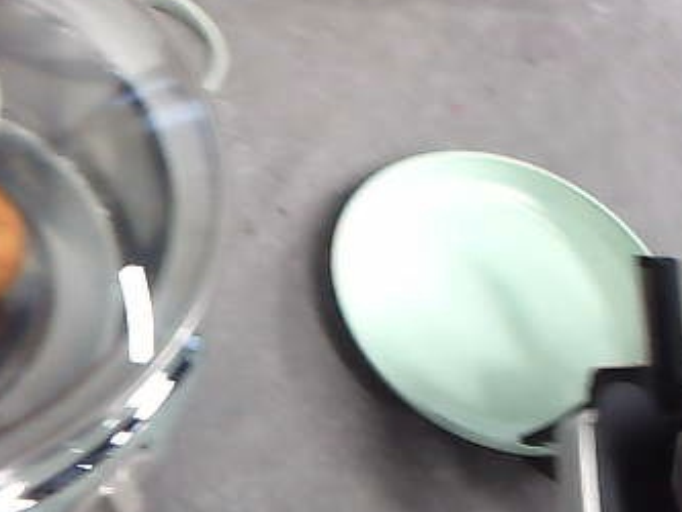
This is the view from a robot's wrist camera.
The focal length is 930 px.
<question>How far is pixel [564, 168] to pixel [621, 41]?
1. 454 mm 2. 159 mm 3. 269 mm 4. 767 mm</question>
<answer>2</answer>
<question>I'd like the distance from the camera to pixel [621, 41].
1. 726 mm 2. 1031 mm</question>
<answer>1</answer>
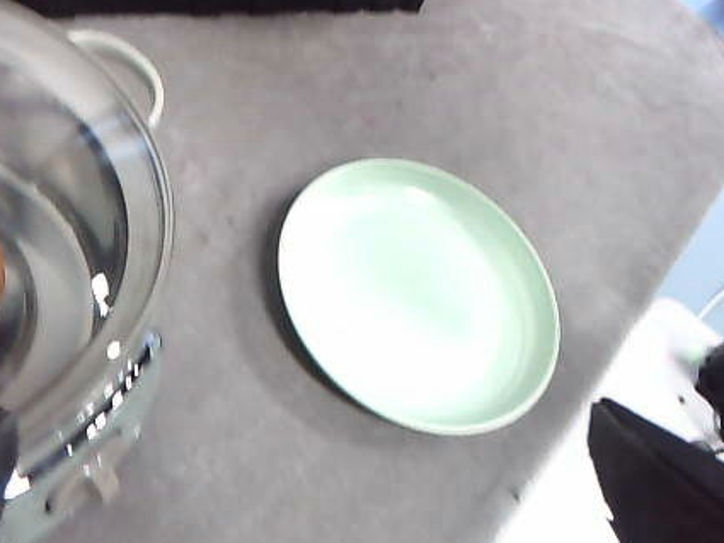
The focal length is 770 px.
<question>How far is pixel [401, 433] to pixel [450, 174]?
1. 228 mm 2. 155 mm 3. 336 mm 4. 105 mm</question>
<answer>1</answer>
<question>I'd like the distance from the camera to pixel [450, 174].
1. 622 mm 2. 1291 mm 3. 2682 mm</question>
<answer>1</answer>
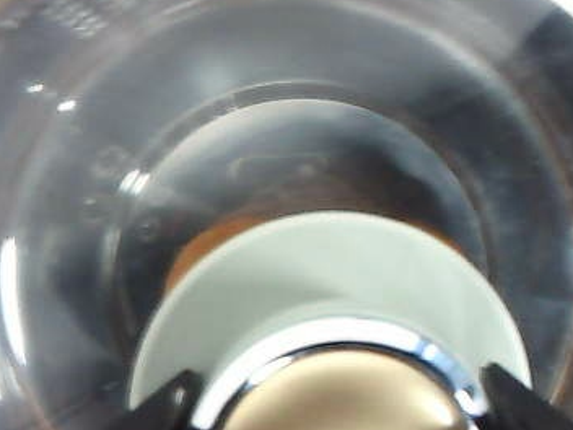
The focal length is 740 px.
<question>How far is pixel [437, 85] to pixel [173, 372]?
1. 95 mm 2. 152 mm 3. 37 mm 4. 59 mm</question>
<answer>2</answer>
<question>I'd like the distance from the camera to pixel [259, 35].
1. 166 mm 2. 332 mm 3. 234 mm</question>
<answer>3</answer>
